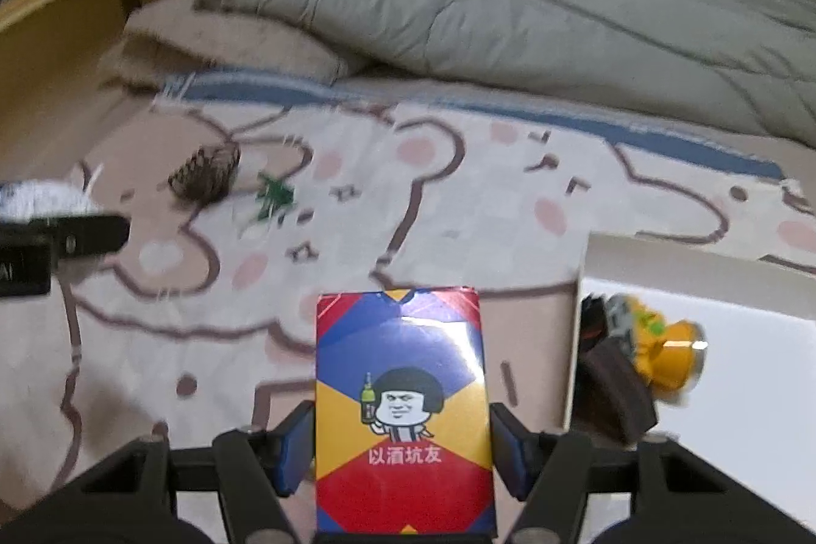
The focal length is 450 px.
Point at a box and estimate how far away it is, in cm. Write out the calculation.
Position in the image: (401, 399)
Edges: (316, 414), (488, 409)
Span in the image = sqrt((488 - 316)**2 + (414 - 409)**2) = 172 px
Real span ~ 5.0 cm
Depth = focal length * real span / span in the image = 450 * 5.0 / 172 = 13.1 cm
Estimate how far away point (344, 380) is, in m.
0.13
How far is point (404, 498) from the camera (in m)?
0.12
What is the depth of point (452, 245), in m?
0.41
